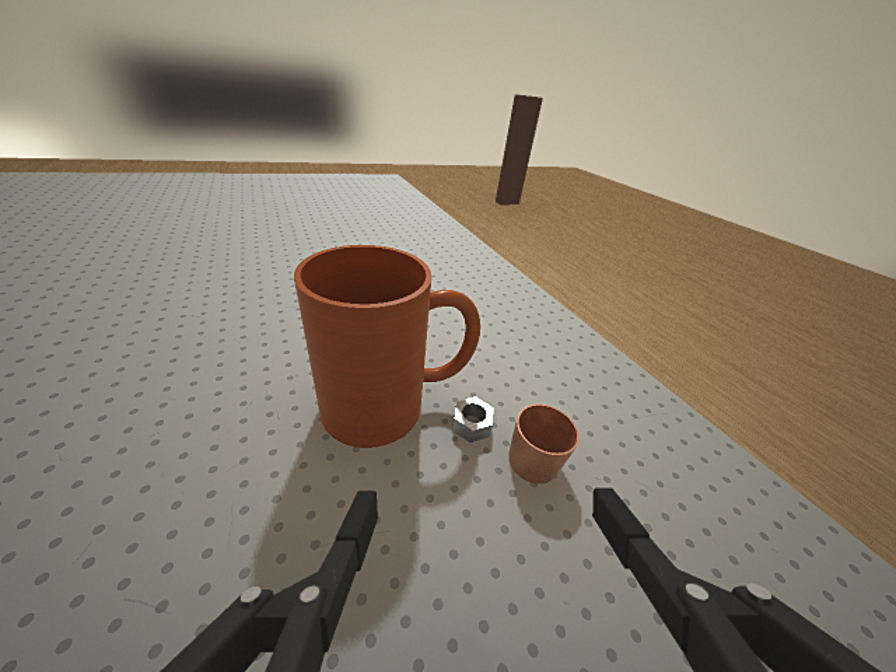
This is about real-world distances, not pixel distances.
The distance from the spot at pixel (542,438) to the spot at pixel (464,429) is 5.4 centimeters.
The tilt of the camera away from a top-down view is 53°.
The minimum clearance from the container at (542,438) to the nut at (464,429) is 1.4 centimeters.
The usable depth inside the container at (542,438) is 3.0 centimeters.
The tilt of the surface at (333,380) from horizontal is 90°.
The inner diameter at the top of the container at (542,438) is 3.4 centimeters.
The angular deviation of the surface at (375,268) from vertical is 0°.
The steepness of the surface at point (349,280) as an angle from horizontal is 90°.
